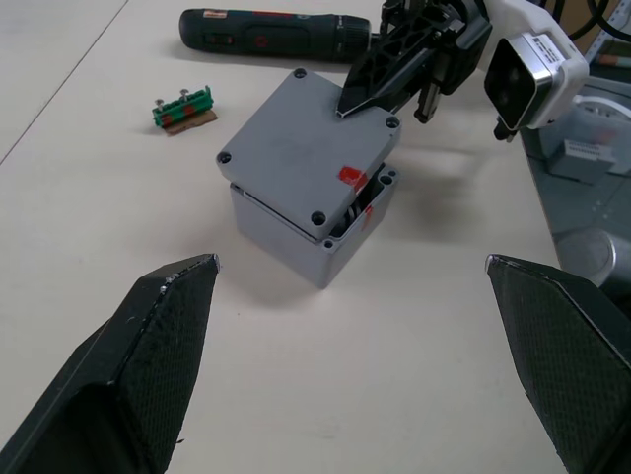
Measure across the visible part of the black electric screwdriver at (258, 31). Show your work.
True size ≈ 17.3 cm
Edges: (179, 26), (370, 40)
Size in pixels = √((370 − 179)² + (40 − 26)²) = 192 px
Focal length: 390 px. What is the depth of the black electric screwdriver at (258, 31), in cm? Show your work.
Depth = focal length × true size / size in pixels = 390 × 17.3 / 192 = 35.1 cm
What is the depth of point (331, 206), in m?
0.183
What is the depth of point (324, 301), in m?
0.228
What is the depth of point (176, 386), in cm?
7.3
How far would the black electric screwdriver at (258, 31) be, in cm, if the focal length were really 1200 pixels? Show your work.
Depth = focal length × true size / size in pixels = 1200 × 17.3 / 192 = 108.1 cm
